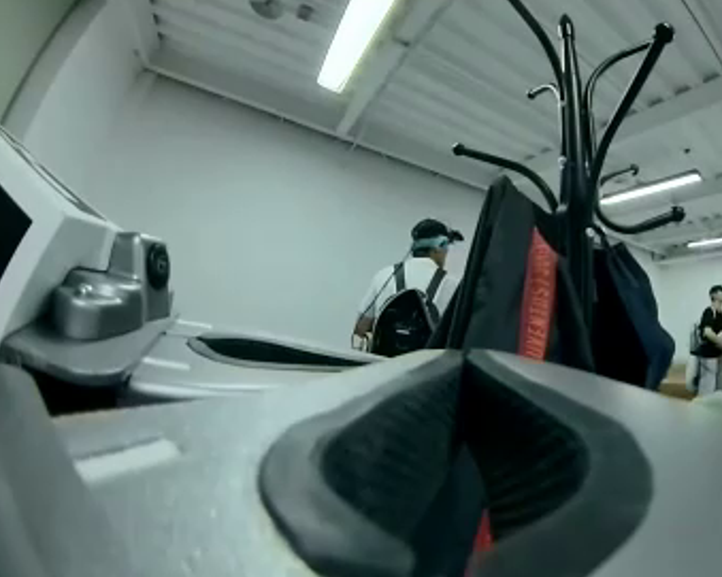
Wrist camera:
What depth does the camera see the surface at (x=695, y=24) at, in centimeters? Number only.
73.1
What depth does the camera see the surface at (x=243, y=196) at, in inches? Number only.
117.8
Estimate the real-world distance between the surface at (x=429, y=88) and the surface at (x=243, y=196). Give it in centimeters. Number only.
193.8
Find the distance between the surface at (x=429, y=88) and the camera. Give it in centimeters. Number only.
219.0
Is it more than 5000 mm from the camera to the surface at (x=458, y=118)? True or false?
false
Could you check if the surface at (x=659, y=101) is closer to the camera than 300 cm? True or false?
true
